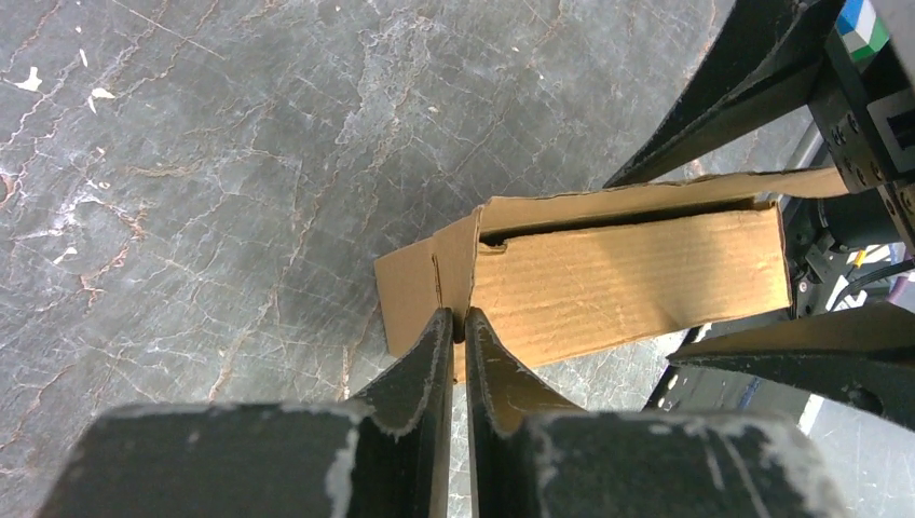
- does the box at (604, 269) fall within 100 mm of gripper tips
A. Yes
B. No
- A.
